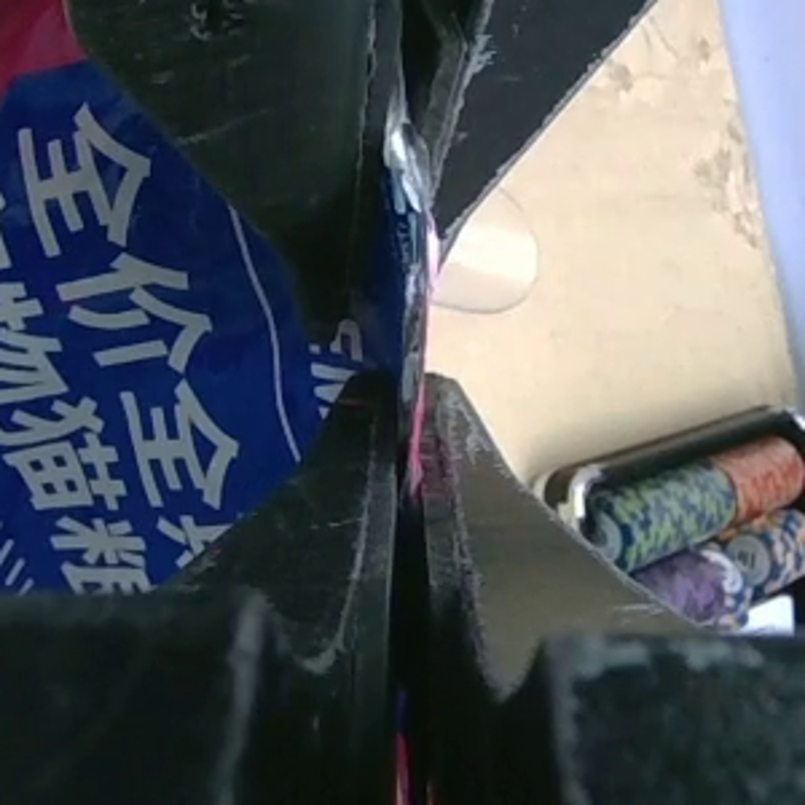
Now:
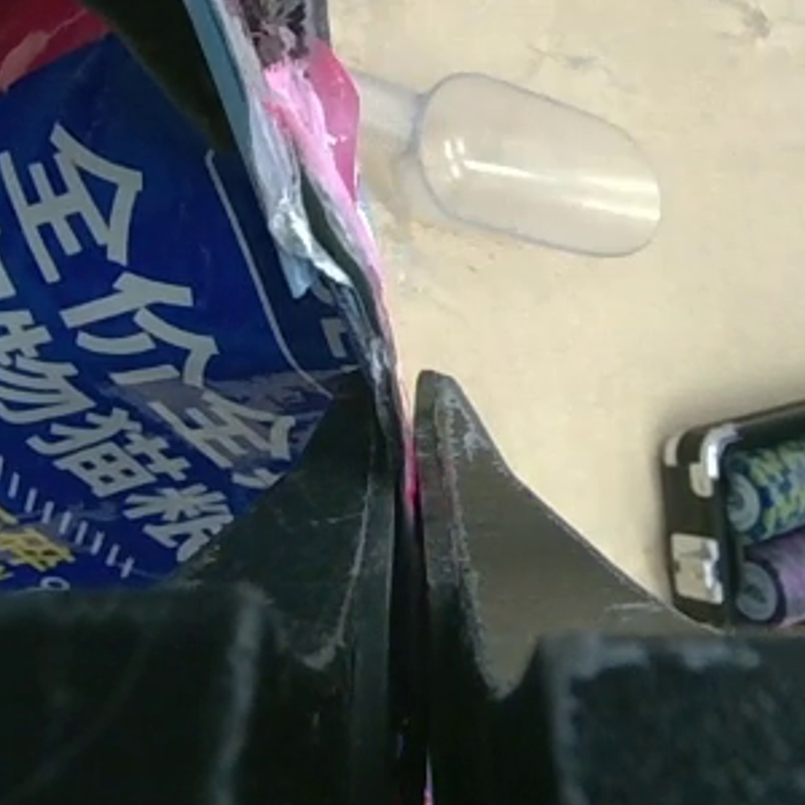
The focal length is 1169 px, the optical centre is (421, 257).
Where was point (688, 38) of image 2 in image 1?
hidden
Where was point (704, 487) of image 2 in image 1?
[571, 526]
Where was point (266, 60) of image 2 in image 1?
moved
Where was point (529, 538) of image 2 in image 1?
on the gripper
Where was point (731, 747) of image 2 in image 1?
on the gripper
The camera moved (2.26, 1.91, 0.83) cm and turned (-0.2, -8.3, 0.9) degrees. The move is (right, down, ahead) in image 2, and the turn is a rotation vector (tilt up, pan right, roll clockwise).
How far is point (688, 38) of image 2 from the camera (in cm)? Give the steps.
Same point in image 1: hidden, so can't triangulate
Depth by eye ≈ 57.0 cm
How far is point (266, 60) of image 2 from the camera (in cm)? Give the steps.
Same point in image 1: it moved, so can't triangulate
Depth by eye ≈ 11.2 cm
